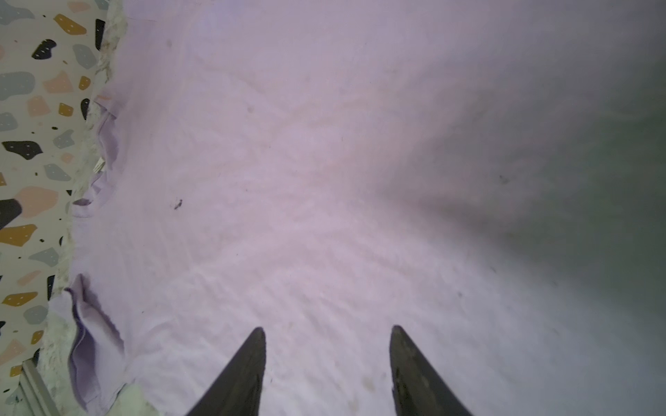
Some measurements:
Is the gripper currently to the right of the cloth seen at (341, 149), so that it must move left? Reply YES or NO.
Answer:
NO.
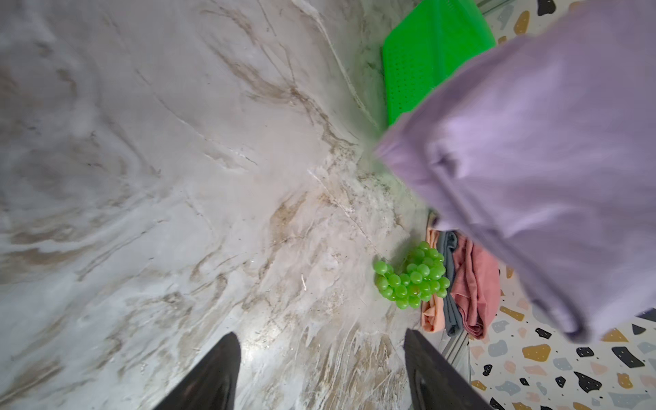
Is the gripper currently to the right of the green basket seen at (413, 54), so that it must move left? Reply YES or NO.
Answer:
NO.
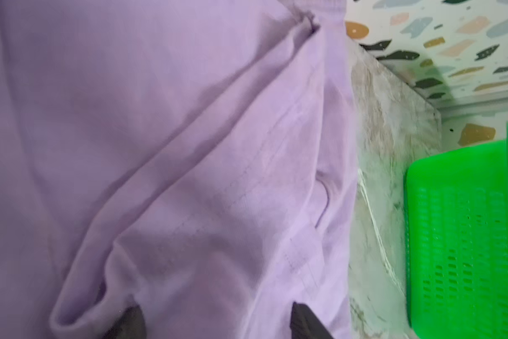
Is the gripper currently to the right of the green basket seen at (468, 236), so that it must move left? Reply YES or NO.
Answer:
NO.
